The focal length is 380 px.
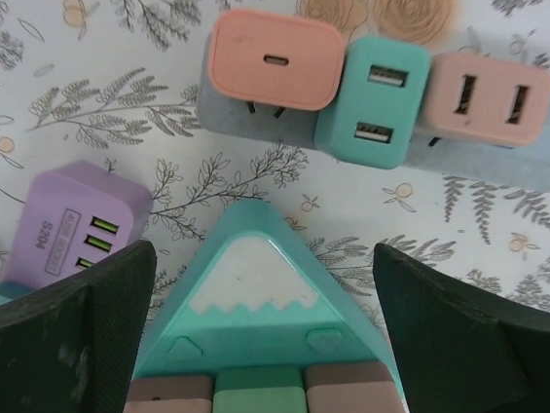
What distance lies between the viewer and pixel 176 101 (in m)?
0.189

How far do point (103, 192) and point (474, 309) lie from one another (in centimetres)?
15.0

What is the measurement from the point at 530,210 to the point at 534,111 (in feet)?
0.355

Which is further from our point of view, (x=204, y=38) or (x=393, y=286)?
(x=204, y=38)

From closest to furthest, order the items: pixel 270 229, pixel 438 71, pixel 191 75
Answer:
pixel 438 71
pixel 270 229
pixel 191 75

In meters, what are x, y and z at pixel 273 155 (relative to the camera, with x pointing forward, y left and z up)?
(0.198, 0.001, 0.027)

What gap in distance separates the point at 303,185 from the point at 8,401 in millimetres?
157

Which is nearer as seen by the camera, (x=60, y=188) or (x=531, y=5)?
(x=60, y=188)

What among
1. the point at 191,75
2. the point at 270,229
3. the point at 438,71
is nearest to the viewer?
the point at 438,71

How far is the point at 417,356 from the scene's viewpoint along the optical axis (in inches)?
4.20

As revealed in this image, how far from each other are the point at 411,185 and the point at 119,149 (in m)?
0.155

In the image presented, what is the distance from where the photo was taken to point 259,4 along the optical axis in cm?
18.0

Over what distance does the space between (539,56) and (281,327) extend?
18.4 centimetres

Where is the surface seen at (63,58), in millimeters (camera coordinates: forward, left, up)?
(180, 104, 72)

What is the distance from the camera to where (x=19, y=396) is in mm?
68

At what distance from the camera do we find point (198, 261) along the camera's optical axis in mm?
181

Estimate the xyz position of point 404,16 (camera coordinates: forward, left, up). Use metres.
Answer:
(0.185, -0.063, 0.092)

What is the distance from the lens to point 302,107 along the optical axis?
125 millimetres

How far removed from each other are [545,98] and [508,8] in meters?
0.090

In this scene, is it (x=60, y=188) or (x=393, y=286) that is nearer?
(x=393, y=286)

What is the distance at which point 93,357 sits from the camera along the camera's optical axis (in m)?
0.096

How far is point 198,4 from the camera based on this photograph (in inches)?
7.01

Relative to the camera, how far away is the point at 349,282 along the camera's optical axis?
21.8 cm
